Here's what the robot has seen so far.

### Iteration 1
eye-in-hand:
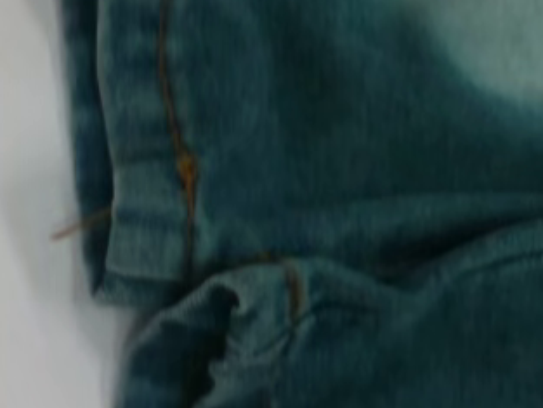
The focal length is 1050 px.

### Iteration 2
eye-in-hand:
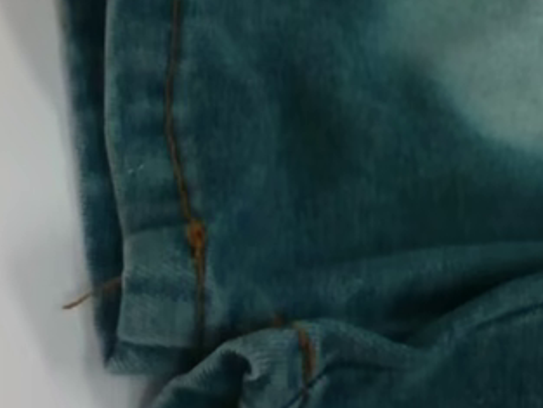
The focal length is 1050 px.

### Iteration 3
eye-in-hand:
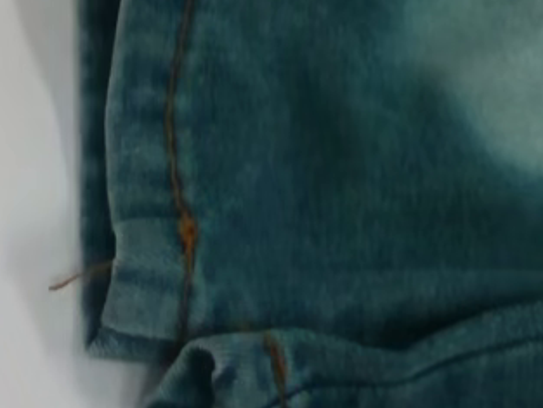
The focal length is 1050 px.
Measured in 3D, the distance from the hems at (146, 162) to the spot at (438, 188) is 7.2cm.
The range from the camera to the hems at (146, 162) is 22.6cm.
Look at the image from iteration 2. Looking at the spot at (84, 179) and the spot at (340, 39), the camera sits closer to the spot at (84, 179).
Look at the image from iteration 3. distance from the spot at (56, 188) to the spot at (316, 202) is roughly 5.7cm
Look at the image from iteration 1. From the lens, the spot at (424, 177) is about 24.7cm away.
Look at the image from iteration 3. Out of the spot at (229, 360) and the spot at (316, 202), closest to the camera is the spot at (229, 360).
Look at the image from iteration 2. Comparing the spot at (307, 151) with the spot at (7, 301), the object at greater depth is the spot at (307, 151).
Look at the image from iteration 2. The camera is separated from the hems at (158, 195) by 21.7cm.
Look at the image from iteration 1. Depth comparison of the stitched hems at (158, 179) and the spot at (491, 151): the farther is the spot at (491, 151).
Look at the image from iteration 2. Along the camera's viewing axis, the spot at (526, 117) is 27.2cm out.
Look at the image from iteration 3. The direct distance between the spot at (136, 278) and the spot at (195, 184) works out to 2.5cm.
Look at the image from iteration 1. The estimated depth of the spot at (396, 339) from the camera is 22.2cm.
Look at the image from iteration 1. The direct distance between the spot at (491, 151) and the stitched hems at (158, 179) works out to 9.2cm.
